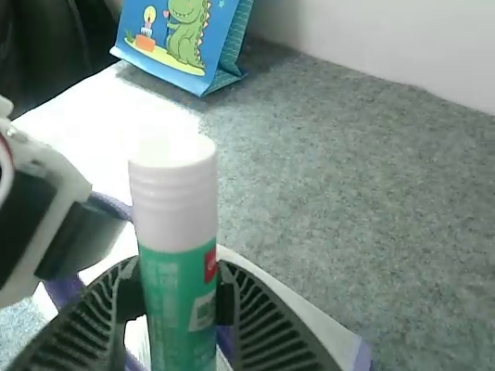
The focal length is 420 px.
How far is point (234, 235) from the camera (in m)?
0.37
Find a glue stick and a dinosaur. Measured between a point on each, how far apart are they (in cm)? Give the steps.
Glue stick: pixel (178, 310), depth: about 11.5 cm
Dinosaur: pixel (189, 22), depth: about 48.5 cm
Offset across the image: about 23.5 cm
Depth offset = 48.5 - 11.5 = 37.0 cm
Total distance = sqrt(offset across the image^2 + depth offset^2) = sqrt(23.5^2 + 37.0^2) = 43.8 cm
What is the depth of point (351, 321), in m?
0.30
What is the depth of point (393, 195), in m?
0.37
